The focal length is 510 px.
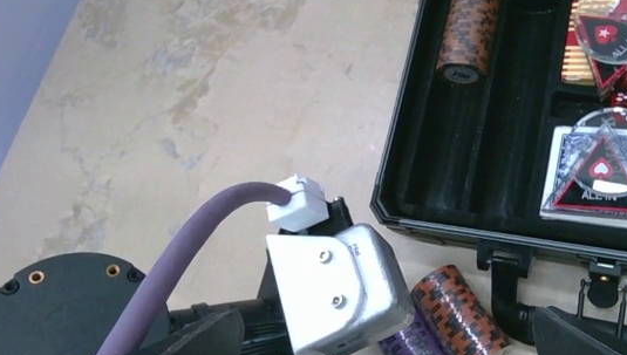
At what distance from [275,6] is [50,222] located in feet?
1.183

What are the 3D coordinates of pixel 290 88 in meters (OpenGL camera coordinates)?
(-0.021, 0.087, -0.511)

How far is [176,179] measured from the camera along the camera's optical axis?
55.3 cm

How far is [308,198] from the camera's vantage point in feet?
0.665

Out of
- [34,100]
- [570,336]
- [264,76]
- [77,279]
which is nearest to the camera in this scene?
[570,336]

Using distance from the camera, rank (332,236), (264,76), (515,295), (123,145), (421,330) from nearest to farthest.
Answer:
(332,236), (515,295), (421,330), (264,76), (123,145)

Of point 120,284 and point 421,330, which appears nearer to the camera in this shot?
point 120,284

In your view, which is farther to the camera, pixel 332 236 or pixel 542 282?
pixel 542 282

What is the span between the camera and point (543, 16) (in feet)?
1.245

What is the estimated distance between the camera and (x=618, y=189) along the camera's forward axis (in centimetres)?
28.9

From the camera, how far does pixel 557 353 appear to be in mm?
117

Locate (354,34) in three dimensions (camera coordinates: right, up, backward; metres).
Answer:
(0.041, 0.137, -0.490)

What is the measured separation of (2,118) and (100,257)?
653 mm

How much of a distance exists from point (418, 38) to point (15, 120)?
1.972 feet

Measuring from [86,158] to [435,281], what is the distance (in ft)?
1.556

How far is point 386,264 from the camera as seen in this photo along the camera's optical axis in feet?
0.643

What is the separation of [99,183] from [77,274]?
460 mm

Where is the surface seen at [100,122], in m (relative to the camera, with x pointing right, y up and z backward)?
(-0.250, 0.065, -0.654)

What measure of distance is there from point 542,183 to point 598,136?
0.047 m

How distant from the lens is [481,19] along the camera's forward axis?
0.372m

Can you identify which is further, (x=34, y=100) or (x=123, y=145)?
(x=34, y=100)

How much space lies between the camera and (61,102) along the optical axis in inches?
27.92

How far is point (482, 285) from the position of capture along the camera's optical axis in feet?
1.154
